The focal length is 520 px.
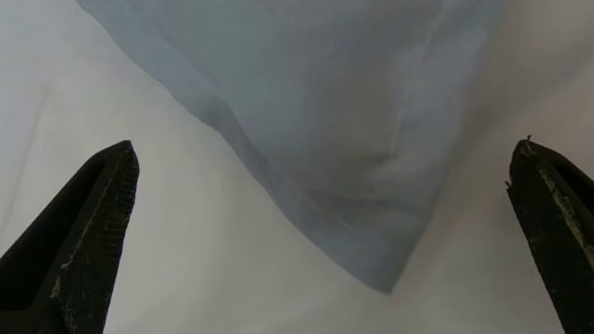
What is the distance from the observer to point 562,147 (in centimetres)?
14.5

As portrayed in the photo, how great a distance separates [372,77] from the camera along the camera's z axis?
0.119 meters

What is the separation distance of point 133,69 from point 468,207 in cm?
14.0

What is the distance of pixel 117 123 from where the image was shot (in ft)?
0.681

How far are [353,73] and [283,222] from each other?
0.228 feet

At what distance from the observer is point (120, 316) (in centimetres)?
18.9

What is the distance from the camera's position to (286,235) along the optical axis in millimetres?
171

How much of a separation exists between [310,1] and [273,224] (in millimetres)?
82

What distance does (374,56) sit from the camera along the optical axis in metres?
0.117

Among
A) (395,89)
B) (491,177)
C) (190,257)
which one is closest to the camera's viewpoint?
(395,89)

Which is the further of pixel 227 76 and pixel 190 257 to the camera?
pixel 190 257

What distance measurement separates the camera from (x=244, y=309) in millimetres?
172

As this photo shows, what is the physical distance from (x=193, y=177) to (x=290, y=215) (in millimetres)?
46

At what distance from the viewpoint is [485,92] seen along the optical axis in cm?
15.6

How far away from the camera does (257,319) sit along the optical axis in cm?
16.9

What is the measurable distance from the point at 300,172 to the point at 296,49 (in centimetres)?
3.1

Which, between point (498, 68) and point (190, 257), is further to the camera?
point (190, 257)

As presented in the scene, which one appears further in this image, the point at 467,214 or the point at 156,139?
the point at 156,139

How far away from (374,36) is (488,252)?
72mm

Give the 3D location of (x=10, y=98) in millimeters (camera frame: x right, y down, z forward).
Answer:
(-133, -32, 236)

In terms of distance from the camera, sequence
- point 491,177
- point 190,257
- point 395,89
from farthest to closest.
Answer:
point 190,257, point 491,177, point 395,89

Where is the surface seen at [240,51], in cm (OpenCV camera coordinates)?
(-1.4, -2.7, 12.2)

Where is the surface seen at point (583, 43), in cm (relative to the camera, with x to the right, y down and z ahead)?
(8.1, -3.5, 14.8)
